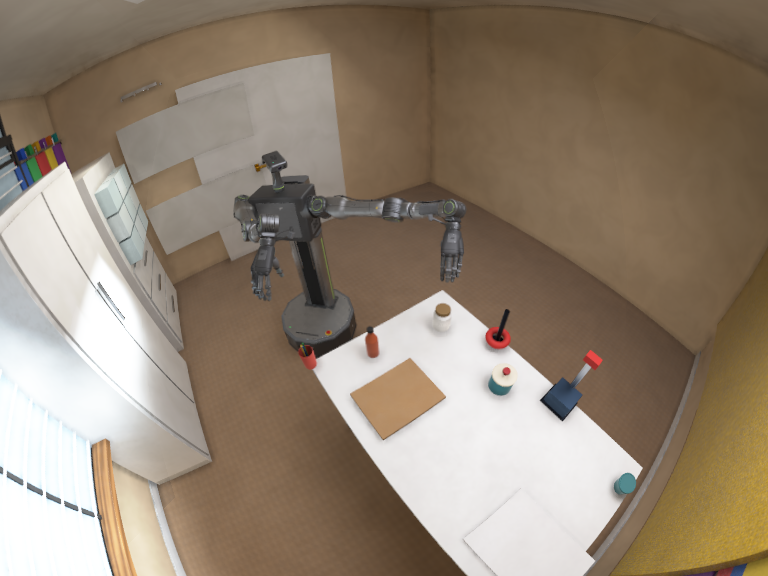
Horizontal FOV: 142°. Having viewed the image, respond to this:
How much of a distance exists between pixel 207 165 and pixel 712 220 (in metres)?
4.76

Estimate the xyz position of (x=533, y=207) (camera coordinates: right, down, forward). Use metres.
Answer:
(1.760, -0.947, 3.264)

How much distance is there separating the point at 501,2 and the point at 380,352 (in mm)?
3489

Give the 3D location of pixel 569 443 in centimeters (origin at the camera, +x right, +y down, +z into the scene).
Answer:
(79.0, 66.2, 103.5)

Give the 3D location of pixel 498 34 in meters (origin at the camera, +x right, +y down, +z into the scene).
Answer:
(1.248, -2.762, 2.405)

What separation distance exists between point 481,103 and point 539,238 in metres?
1.79

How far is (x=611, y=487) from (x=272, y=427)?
2052mm

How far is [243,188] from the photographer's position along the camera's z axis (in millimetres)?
3004

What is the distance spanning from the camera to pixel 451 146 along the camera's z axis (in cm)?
392.7

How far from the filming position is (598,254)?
2744 mm

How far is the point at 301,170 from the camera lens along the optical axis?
3.30 m

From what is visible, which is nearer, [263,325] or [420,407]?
[420,407]

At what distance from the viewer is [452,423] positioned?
3.866 ft

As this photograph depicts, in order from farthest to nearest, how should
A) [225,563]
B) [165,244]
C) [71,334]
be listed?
[165,244], [225,563], [71,334]

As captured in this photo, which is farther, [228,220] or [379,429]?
[228,220]

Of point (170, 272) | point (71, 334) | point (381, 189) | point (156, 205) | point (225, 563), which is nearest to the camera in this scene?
point (71, 334)

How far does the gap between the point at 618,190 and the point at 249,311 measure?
3.75 metres

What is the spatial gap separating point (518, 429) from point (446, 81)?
13.163 ft

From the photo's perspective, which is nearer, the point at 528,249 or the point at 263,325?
the point at 263,325

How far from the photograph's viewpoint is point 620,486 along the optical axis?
2.608ft

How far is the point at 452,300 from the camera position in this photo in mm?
1698

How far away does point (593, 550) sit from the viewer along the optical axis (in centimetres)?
109.5

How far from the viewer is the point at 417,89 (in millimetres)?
3567
